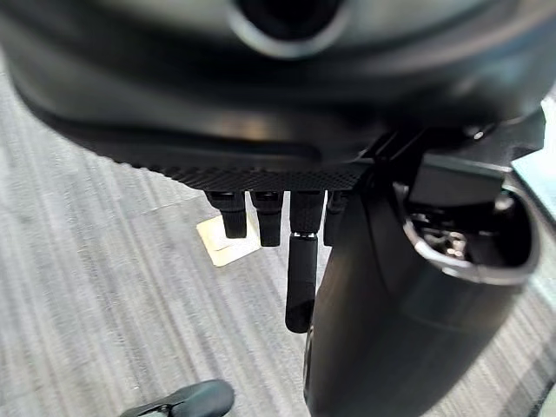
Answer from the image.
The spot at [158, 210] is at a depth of 600 millimetres.
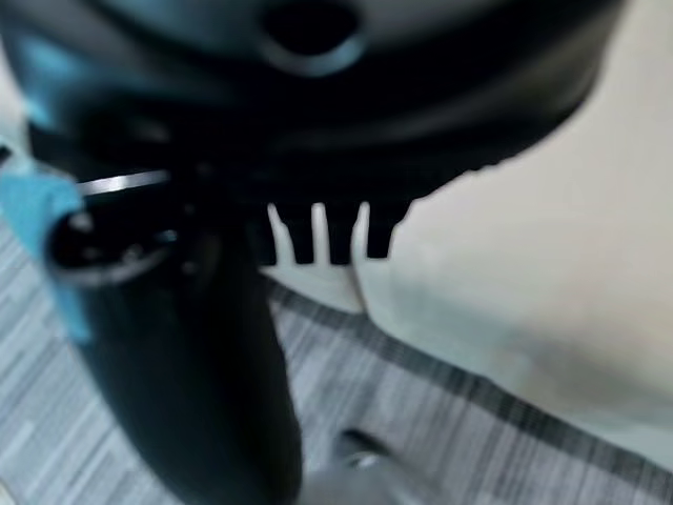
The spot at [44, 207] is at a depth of 485 millimetres.
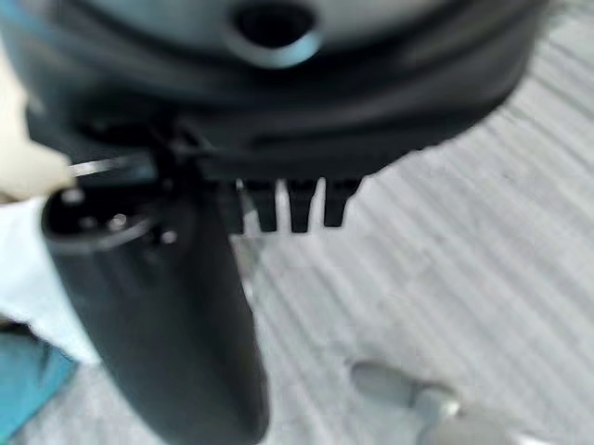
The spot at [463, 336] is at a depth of 567 millimetres.
